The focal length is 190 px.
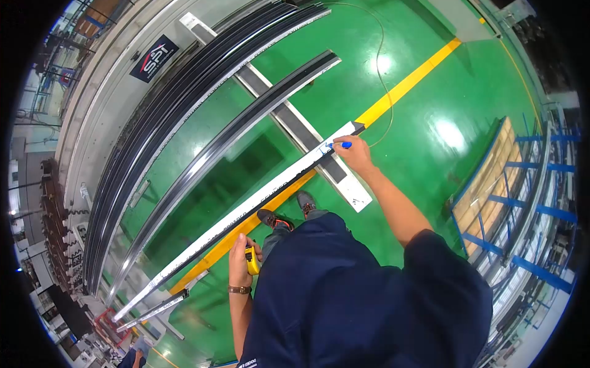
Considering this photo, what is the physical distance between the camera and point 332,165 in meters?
0.739

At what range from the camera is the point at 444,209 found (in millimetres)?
1439

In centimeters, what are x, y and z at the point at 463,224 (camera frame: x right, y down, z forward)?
(163.4, 39.0, 127.3)

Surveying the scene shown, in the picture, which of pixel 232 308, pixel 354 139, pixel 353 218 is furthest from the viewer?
pixel 353 218

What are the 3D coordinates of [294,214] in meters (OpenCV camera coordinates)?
(-0.001, 0.243, 1.526)

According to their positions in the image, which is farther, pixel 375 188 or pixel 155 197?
pixel 155 197

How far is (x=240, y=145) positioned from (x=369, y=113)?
43.31 inches

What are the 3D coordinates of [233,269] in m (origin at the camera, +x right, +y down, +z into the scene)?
(-0.149, 0.207, 0.411)

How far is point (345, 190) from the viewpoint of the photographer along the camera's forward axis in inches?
29.03

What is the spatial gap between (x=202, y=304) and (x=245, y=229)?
132.6cm

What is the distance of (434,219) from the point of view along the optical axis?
1455 millimetres

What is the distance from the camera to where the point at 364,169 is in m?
0.479

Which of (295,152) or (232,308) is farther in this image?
(295,152)

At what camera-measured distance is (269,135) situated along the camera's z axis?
1451 millimetres

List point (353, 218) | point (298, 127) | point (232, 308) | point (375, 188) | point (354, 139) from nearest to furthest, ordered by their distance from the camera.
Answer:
point (232, 308) < point (375, 188) < point (354, 139) < point (298, 127) < point (353, 218)

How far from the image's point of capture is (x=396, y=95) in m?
1.471

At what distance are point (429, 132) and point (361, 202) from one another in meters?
1.396

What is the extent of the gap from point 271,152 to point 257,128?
0.216 metres

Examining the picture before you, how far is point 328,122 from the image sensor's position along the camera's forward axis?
1.428m

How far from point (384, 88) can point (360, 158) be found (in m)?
1.384

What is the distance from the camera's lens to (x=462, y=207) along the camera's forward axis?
1440mm

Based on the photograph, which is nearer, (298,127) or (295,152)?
(298,127)

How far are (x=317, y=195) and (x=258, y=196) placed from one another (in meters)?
0.927
